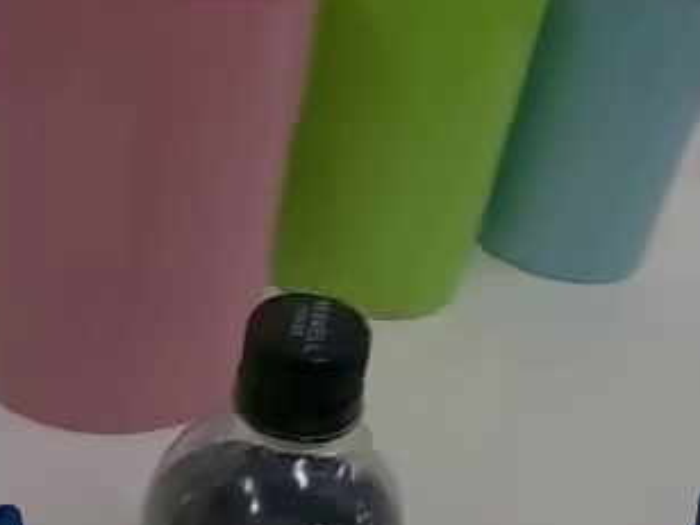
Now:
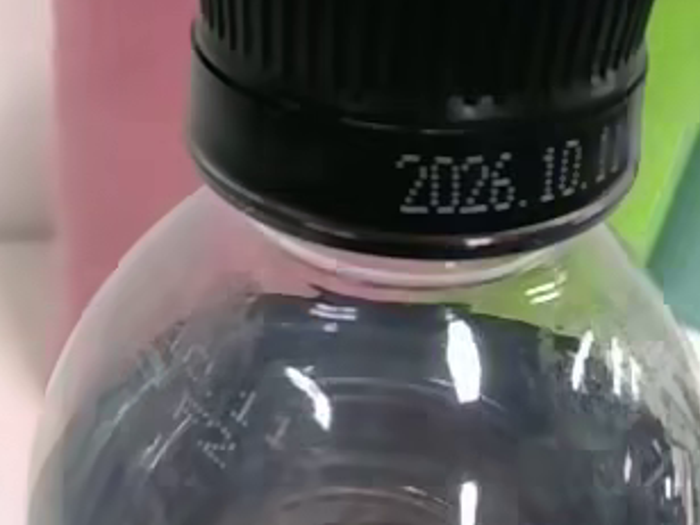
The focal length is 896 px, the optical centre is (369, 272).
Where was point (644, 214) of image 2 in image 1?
[474, 170]
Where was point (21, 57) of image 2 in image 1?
out of view
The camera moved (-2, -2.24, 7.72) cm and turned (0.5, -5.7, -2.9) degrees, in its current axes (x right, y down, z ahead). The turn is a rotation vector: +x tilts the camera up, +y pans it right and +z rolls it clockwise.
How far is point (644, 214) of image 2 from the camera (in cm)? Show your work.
Same point in image 1: (474, 170)
Lens distortion: small
With the camera's turn undone = (474, 170) rotated by (-0.5, 5.7, 2.9) degrees = (571, 184)
Shift in x = 571 − 644 = -73 px
Pixels from centre = 571 − 369 = 202 px
Depth = (focal length × move right − pixels from centre × move ahead) / shift = (896 × (-2) − 202 × 7.72) / (-73) = (-1792 − 1559.44) / (-73) = -3351.44 / (-73) = 45.9 cm
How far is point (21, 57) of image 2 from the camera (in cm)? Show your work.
Same point in image 1: out of view, so can't triangulate
Depth ≈ 47.2 cm
